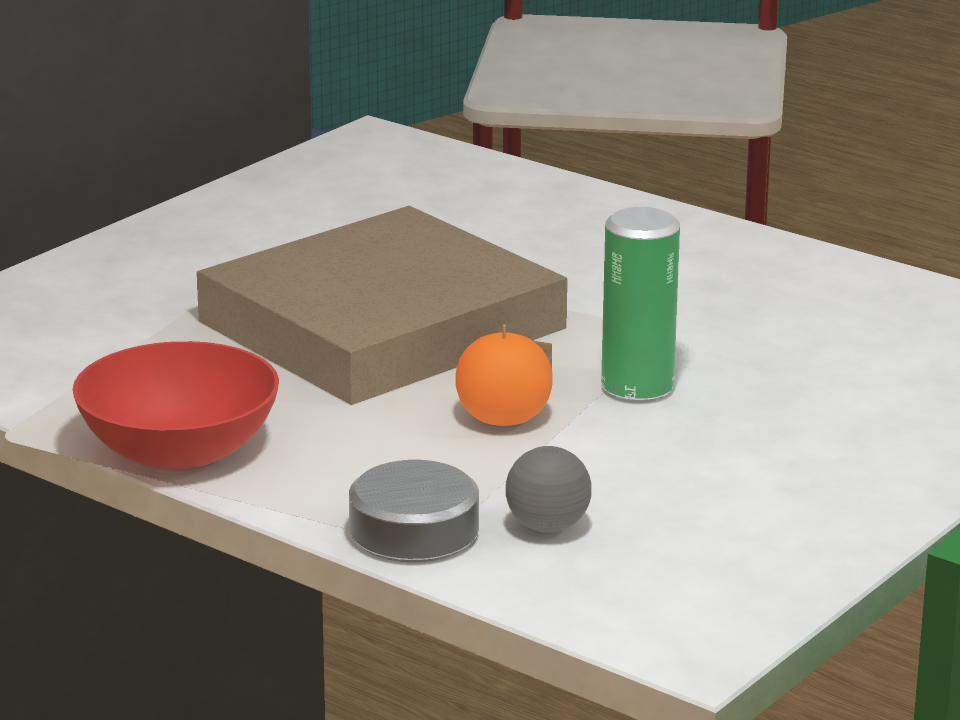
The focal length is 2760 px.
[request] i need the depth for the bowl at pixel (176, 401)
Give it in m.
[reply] 1.96 metres.
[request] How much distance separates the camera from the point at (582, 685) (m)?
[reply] 1.68 metres.
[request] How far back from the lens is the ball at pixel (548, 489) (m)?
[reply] 1.78 metres.
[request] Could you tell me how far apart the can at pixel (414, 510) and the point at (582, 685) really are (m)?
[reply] 0.17 metres.
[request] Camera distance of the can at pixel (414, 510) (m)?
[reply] 1.77 metres.
